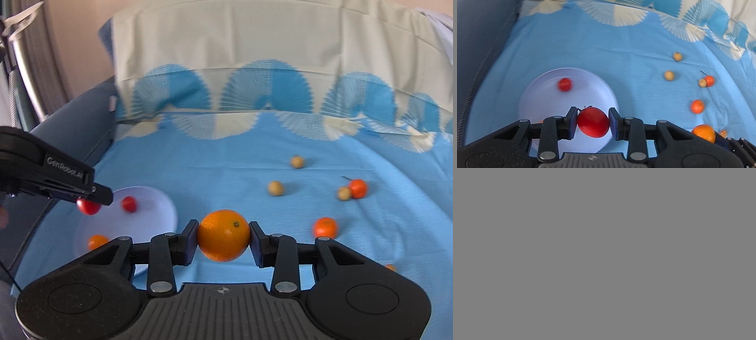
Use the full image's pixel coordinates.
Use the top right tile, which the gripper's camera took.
In this image, is the small red tomato at pixel column 564, row 84 narrower than 50 millimeters? Yes or no?
Yes
I need to know which of the blue cloth at pixel column 598, row 42 and the small red tomato at pixel column 564, row 84 is farther from the camera.
The blue cloth is further away.
Give me the depth of the pale plate at pixel column 532, row 88.
The depth is 309 millimeters.
